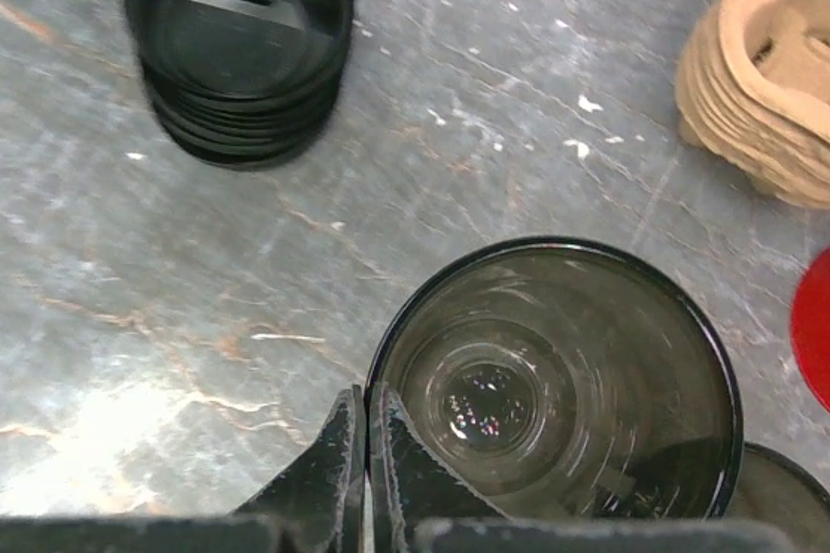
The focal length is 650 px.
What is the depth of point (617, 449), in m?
0.185
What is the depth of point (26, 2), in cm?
32.9
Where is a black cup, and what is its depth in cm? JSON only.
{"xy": [553, 361], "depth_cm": 19.2}
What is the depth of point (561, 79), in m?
0.328
